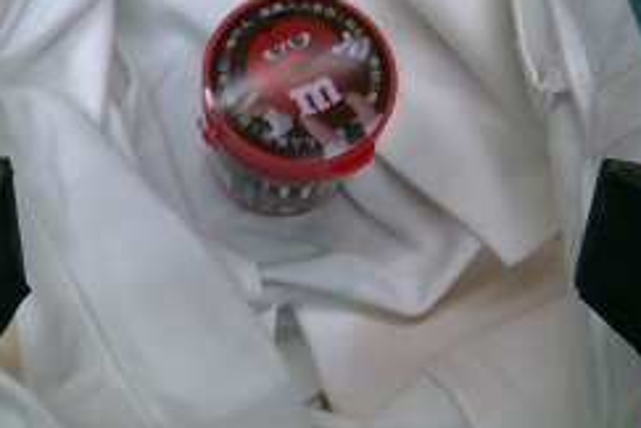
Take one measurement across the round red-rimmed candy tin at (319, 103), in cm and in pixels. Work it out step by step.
Physical span ≈ 6.0 cm
Opposite edges: (205, 99), (392, 107)
Span in the image = √((392 - 205)² + (107 - 99)²) = 187 px
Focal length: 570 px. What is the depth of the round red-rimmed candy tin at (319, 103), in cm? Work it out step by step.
Depth = focal length · physical span / span in the image = 570 · 6.0 / 187 = 18.3 cm
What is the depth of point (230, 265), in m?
0.198
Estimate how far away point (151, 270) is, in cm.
18.6
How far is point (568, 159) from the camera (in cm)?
19.8
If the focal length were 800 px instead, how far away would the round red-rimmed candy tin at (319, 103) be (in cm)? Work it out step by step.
Depth = focal length · physical span / span in the image = 800 · 6.0 / 187 = 25.7 cm
